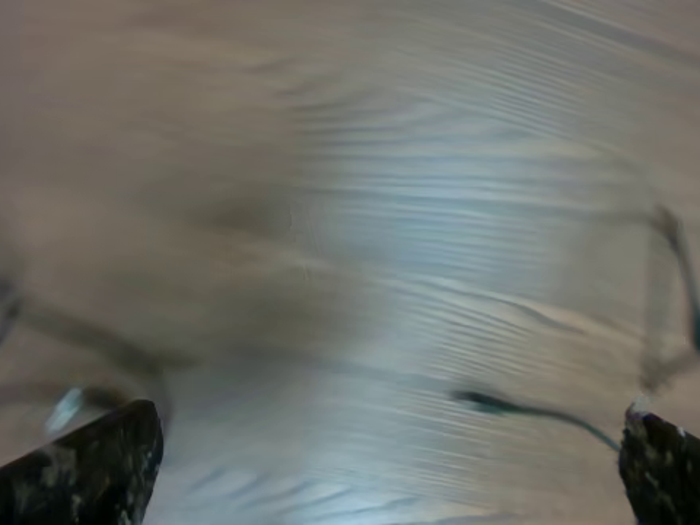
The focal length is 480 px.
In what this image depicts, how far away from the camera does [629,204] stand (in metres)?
0.340

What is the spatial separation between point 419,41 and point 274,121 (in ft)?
0.376

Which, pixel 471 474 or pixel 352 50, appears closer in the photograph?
pixel 352 50

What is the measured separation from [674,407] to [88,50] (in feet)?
1.628

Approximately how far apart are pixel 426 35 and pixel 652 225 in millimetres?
222

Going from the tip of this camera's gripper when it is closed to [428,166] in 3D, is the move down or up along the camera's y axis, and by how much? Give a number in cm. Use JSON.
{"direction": "up", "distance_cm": 10.1}

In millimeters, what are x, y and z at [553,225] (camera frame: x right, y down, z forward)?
(152, -28, 338)

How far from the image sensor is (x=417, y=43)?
0.326 m

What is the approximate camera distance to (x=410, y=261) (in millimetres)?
336

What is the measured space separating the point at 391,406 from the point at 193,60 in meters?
0.272

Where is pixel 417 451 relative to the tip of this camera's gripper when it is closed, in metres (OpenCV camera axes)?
(0.042, 0.106, 0.251)

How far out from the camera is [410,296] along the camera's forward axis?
337 mm

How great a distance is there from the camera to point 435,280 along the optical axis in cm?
33.7

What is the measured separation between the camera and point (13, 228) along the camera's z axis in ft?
1.059

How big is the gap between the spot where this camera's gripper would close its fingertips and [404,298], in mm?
245

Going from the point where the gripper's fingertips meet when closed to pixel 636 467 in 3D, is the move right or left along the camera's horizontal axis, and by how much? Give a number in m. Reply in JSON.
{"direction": "right", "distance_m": 0.046}

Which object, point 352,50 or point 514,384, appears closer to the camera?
point 352,50

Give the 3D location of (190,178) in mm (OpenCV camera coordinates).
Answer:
(-104, -55, 325)

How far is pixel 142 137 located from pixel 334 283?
0.517 feet

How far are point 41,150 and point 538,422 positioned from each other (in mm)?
392

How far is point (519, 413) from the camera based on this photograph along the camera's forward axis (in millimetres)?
348

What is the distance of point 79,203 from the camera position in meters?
0.324

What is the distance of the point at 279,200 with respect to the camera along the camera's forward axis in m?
0.329

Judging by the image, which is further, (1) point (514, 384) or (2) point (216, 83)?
(1) point (514, 384)

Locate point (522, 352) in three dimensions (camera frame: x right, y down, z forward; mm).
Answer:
(130, 67, 344)
